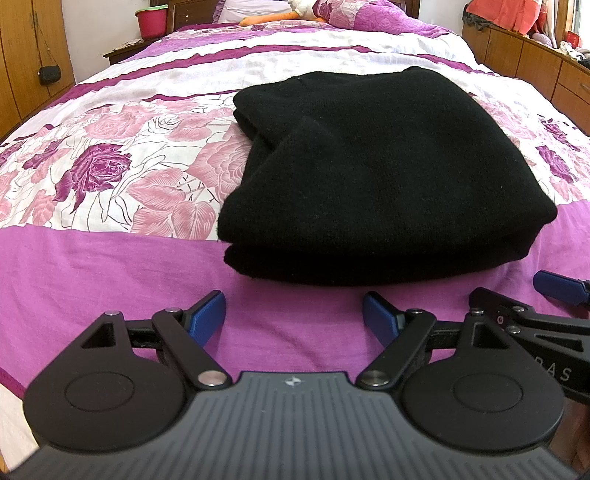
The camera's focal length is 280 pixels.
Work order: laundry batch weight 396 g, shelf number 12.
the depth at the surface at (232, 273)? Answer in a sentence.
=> The camera sees the surface at (232, 273) at a depth of 15.3 centimetres.
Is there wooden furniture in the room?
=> Yes, there is.
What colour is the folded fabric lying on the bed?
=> The folded fabric is black.
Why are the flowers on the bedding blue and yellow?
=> They're actually pink and purple.
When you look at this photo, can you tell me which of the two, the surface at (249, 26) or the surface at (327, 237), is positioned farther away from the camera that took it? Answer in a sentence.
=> When the surface at (249, 26) and the surface at (327, 237) are compared by camera distance, the farther is the surface at (249, 26).
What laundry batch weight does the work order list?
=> The work order lists a laundry batch weight of 396 g.
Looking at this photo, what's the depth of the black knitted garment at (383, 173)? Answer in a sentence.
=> The camera is separated from the black knitted garment at (383, 173) by 14.2 centimetres.
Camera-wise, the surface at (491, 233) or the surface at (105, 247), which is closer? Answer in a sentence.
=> Comparing the surface at (491, 233) with the surface at (105, 247), the nearer to the camera is the surface at (491, 233).
